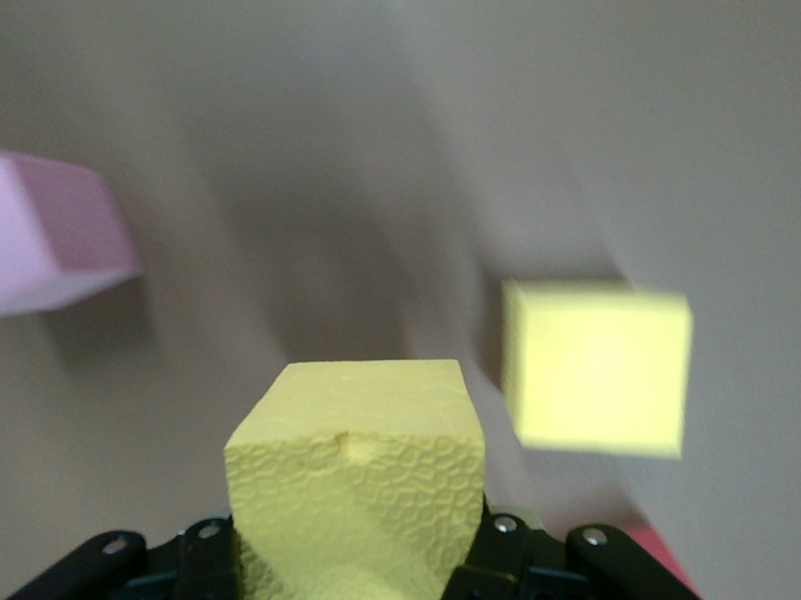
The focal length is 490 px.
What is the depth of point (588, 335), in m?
0.19
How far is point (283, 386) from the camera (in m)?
0.14
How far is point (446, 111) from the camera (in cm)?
24.4
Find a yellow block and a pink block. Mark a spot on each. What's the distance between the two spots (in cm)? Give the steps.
Yellow block: pixel (354, 465), depth ≈ 10.7 cm
Pink block: pixel (68, 249), depth ≈ 22.5 cm
Offset in the image plane ≈ 15.9 cm
Depth offset = 22.5 − 10.7 = 11.8 cm
Distance = √(offset in the image plane² + depth offset²) = √(15.9² + 11.8²) = 19.8 cm
